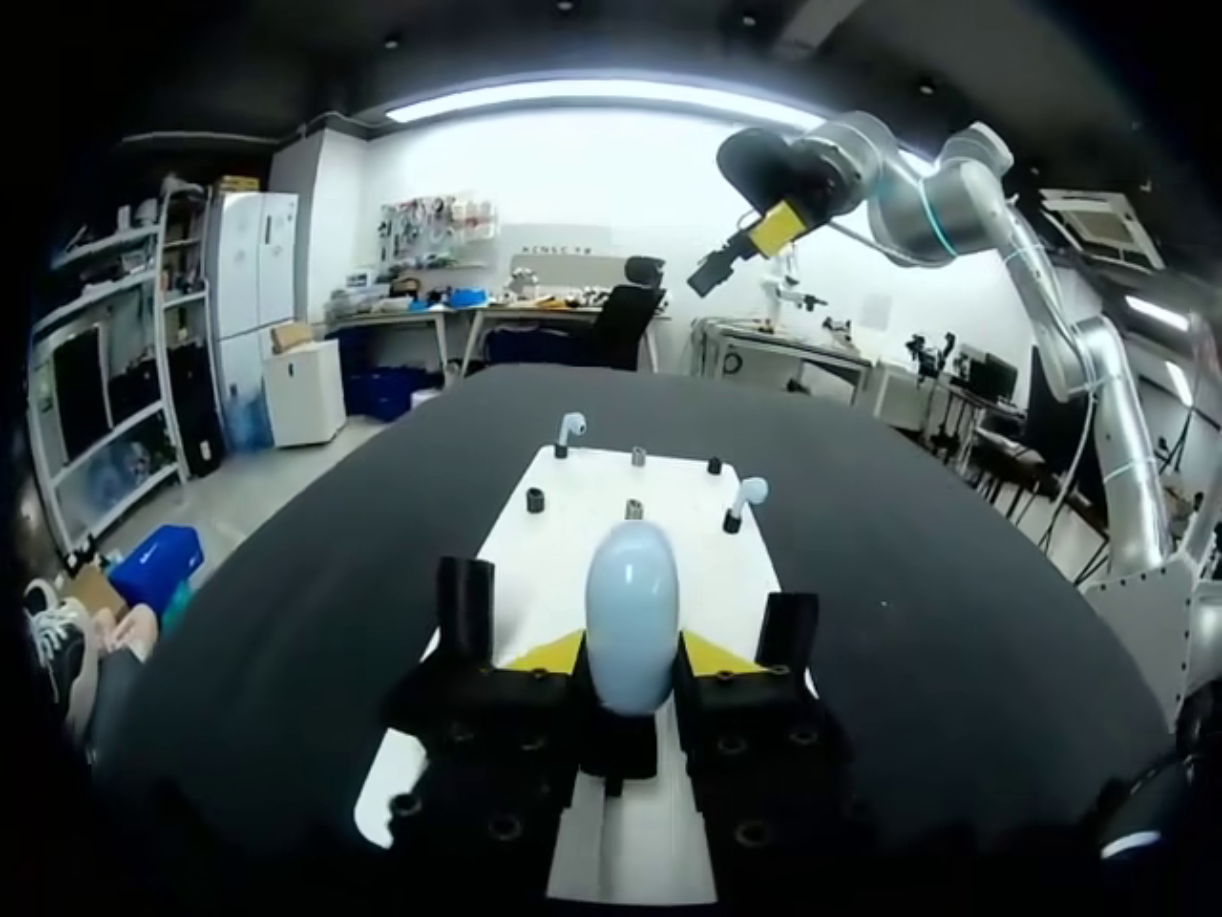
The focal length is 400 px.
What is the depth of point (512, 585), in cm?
18.1
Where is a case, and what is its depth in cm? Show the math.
Position in the image: (632, 608)
Edges: (587, 618), (678, 618)
Size in pixels = 678 - 587 = 91 px
Real size ≈ 2.3 cm
Distance = focal length × real size / size in pixels = 400 × 2.3 / 91 = 10.1 cm
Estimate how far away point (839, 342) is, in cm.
219.2
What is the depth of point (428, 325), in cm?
268.3
